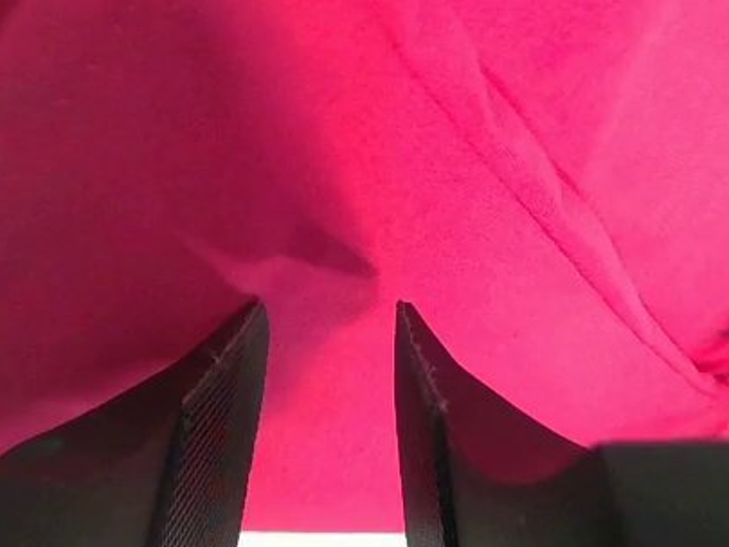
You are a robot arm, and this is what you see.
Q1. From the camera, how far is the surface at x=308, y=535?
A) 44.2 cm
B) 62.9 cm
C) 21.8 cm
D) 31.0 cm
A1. C)

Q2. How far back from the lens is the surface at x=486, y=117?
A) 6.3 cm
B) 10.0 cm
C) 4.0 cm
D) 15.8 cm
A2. D)

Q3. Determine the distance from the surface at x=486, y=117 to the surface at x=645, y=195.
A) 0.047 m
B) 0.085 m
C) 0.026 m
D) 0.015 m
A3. B)

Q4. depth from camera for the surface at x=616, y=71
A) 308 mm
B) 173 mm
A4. B)

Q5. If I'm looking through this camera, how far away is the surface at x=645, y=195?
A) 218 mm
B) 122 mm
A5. A)

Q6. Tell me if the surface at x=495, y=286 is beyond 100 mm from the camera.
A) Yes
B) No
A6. A)

